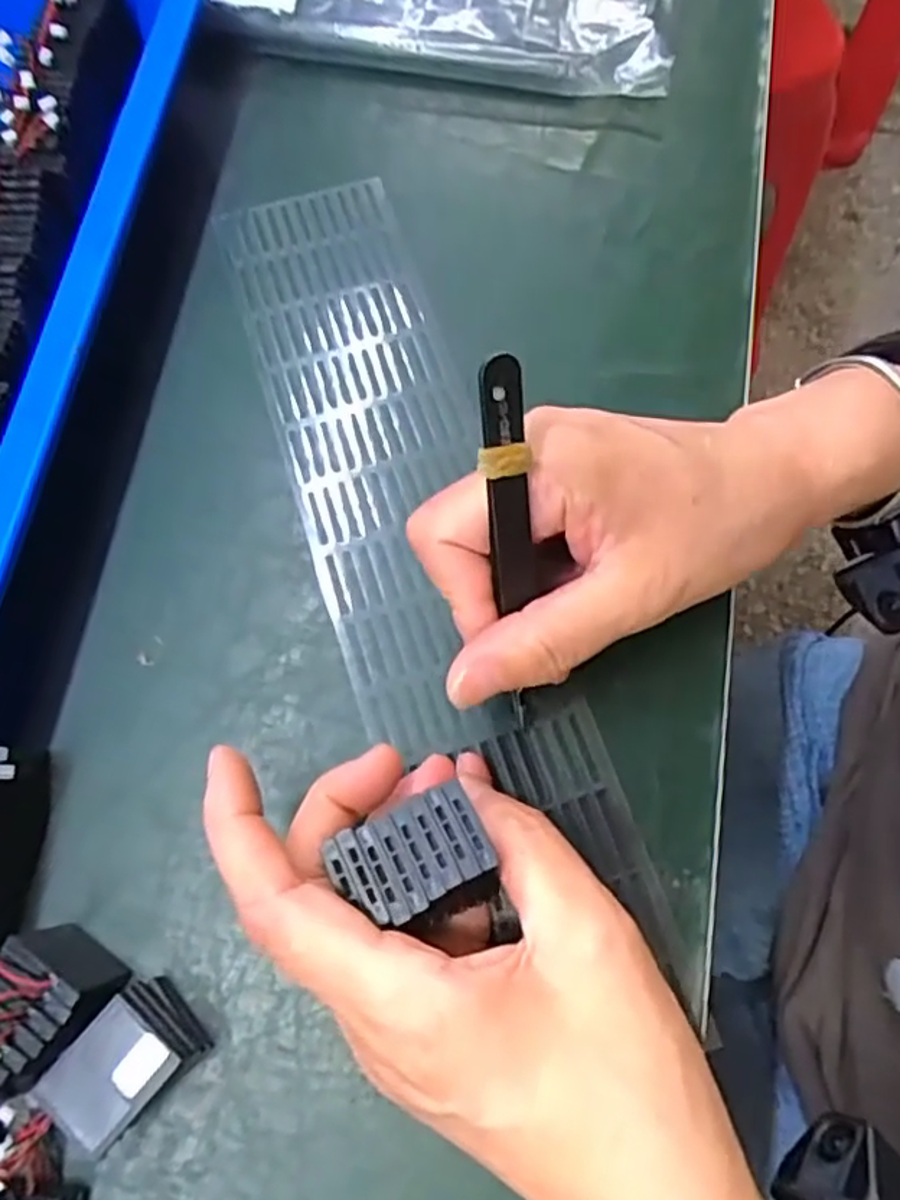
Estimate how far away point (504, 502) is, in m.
0.233
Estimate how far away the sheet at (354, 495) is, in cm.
29.6
